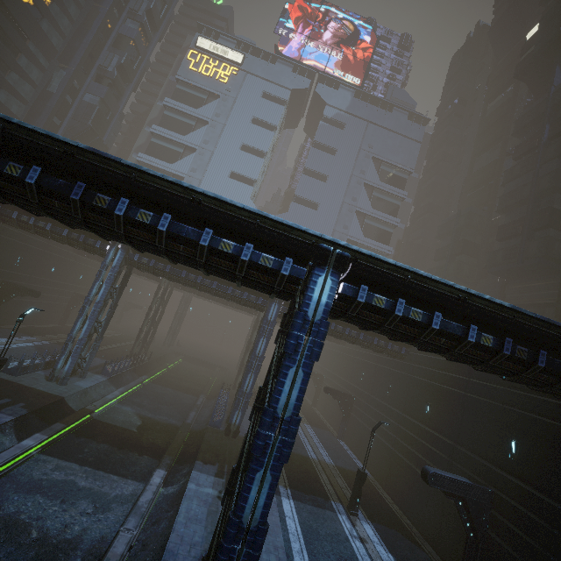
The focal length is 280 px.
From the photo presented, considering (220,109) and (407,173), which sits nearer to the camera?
(220,109)

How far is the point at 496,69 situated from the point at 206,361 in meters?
77.3

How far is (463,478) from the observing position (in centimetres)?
1436

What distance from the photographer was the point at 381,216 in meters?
54.0

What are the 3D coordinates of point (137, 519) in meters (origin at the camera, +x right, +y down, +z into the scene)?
(-6.05, 10.08, 11.84)

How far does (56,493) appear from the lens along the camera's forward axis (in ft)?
41.5

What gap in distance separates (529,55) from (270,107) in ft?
129

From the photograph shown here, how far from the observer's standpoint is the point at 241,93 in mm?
54094

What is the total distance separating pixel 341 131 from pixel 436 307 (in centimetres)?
5572

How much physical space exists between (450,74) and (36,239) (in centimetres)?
8474

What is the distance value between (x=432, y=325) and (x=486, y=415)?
11.4m

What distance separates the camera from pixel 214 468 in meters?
16.9

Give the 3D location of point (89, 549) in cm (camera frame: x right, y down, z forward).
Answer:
(-726, 1023, 1068)

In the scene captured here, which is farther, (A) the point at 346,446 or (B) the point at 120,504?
(A) the point at 346,446

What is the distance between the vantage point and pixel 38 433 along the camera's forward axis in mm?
15195

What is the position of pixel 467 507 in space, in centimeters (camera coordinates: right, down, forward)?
(924, 1119, 1385)

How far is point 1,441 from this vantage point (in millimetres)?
14125

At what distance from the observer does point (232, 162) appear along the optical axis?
170 feet

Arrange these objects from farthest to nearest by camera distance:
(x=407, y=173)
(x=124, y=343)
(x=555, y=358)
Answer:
(x=407, y=173) → (x=124, y=343) → (x=555, y=358)

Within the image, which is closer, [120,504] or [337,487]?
[120,504]

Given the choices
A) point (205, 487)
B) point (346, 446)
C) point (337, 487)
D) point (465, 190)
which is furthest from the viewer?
point (465, 190)

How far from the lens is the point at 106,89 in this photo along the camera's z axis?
1794 inches

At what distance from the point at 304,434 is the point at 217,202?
90.2 ft
